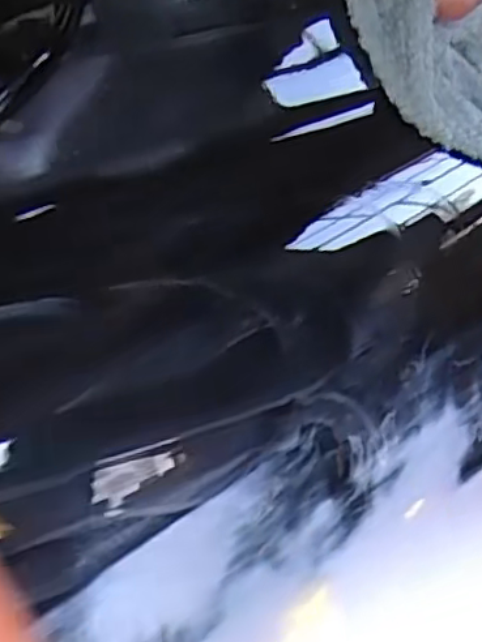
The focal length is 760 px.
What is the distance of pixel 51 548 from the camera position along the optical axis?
271 mm

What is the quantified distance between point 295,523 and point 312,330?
84mm

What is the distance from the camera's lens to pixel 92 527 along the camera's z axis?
277mm

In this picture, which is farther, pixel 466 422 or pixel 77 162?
pixel 466 422

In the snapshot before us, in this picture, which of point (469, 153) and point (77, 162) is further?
point (469, 153)

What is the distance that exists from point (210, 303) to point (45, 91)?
102mm

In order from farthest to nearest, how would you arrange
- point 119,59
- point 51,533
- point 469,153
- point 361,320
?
point 469,153 → point 361,320 → point 119,59 → point 51,533

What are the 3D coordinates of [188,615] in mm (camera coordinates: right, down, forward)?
(-19, 114, 315)

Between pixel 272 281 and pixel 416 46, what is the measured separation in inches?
5.74

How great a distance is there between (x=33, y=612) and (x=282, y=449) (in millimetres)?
109

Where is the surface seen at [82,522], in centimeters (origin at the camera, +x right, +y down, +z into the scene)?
(-5.2, 6.8, 27.6)

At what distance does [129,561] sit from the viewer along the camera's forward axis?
0.948ft

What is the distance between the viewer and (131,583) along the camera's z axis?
0.292m

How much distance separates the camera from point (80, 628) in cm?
28.2

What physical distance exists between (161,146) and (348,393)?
136 millimetres

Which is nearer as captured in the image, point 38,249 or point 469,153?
point 38,249

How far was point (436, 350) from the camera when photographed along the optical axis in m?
0.381

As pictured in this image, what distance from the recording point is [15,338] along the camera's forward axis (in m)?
0.270

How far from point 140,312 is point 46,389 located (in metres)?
0.043

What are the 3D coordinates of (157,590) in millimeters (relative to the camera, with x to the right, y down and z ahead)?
(-30, 99, 301)

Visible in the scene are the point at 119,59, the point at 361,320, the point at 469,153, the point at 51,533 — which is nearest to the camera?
the point at 51,533

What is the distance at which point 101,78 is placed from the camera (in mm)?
299

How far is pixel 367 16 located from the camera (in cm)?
36.7
